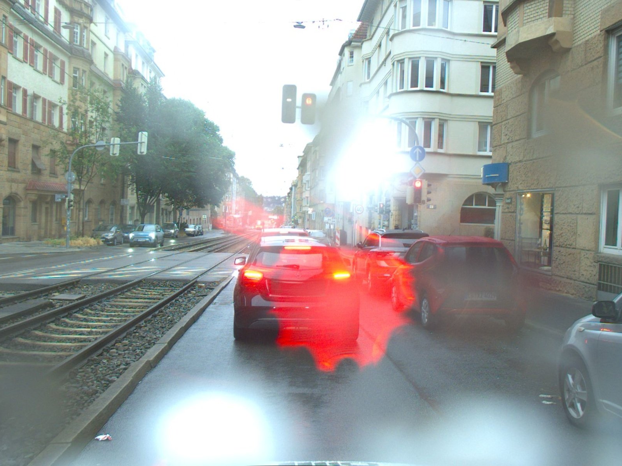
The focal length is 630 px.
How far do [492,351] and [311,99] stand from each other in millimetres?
15721

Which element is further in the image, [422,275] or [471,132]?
[471,132]

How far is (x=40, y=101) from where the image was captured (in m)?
42.1

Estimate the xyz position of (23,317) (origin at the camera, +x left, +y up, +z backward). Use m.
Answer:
(4.85, -1.37, -10.50)

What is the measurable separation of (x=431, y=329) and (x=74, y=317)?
625cm

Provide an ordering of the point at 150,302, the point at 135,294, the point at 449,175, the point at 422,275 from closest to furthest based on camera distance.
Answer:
the point at 422,275 < the point at 150,302 < the point at 135,294 < the point at 449,175

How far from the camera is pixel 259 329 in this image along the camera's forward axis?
27.4 feet

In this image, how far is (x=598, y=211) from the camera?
13.8 metres

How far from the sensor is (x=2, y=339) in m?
8.44

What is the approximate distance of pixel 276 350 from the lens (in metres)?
8.28

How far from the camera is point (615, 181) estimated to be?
13141mm

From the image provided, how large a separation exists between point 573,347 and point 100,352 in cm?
548

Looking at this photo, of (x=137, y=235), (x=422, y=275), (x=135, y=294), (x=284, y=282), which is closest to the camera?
(x=284, y=282)

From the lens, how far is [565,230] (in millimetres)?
15258

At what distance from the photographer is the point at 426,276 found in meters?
10.4

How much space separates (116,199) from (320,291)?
57.6 metres

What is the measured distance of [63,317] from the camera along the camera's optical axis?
10742mm

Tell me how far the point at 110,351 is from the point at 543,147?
12.8 meters

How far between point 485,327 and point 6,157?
3415 centimetres

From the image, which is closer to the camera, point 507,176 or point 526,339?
point 526,339

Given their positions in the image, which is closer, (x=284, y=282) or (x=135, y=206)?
(x=284, y=282)

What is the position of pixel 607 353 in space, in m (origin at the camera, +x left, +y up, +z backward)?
(-2.22, -0.86, -4.77)

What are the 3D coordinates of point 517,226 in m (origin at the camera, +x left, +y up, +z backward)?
(-5.96, 0.16, -18.29)
